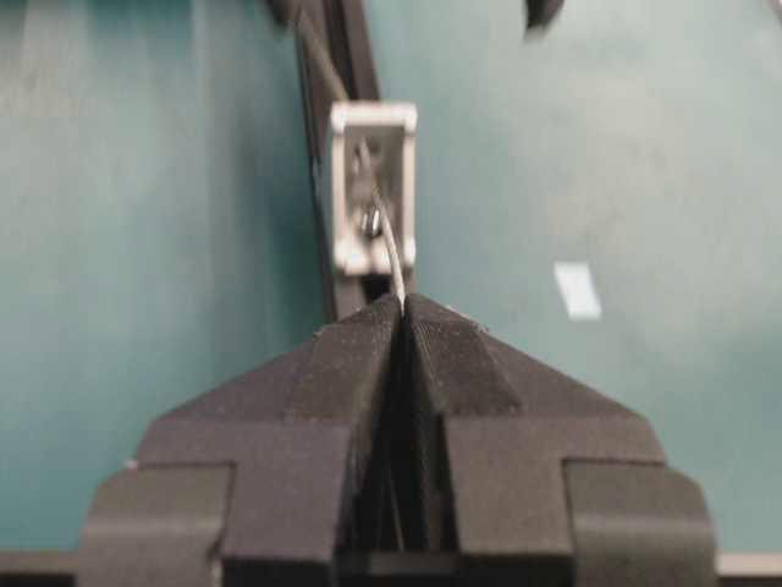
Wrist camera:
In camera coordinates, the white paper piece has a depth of 0.228 m.
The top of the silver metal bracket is 0.062 m above the table.
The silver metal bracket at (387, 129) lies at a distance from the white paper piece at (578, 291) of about 0.088 m.
